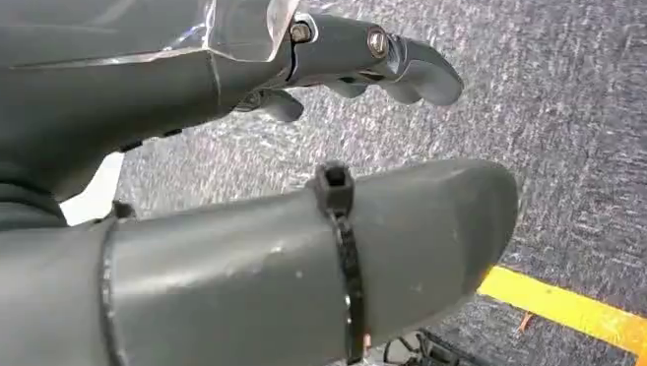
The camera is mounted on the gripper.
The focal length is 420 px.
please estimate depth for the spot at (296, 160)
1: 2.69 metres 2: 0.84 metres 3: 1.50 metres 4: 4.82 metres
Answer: 2
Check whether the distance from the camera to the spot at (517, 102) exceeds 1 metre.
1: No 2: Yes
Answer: 1
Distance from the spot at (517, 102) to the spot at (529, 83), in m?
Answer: 0.03 metres
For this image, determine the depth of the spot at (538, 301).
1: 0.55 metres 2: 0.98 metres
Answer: 1
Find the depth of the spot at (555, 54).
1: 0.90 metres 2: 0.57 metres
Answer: 2
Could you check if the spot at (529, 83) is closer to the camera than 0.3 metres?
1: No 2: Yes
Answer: 1
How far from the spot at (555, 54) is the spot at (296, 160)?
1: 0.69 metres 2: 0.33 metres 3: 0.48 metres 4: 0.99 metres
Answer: 3
